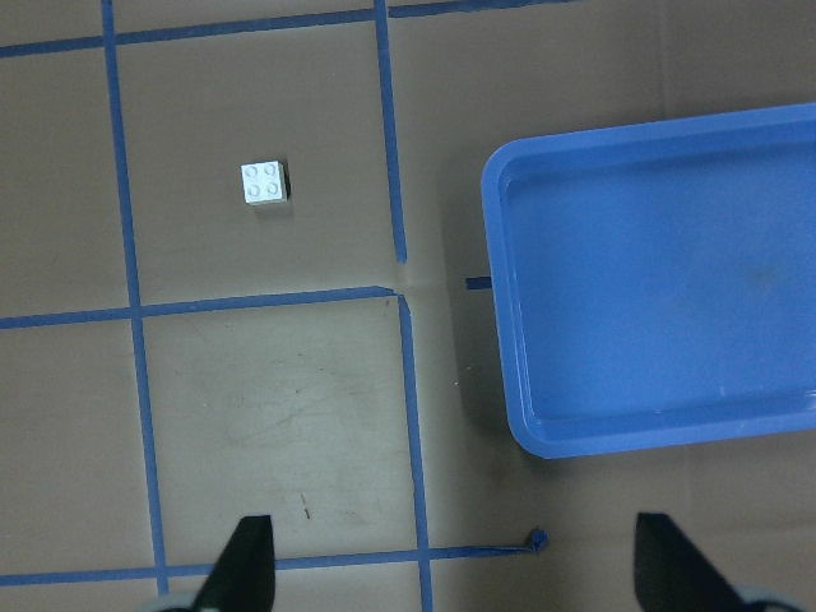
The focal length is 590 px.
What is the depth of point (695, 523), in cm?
52.6
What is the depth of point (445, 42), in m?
0.516
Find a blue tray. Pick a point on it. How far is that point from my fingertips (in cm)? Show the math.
Where the fingertips would meet: at (457, 520), depth ≈ 16.0 cm
Blue tray: at (653, 245), depth ≈ 51.4 cm
Forward = object depth - fingertip depth = 51.4 - 16.0 = 35.4 cm
Right of the fingertips ≈ 19.8 cm
Down from the fingertips ≈ -11.2 cm
Distance = √(forward² + right² + down²) = √(35.4² + 19.8² + (-11.2)²) = 42.1 cm
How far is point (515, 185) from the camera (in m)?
0.516
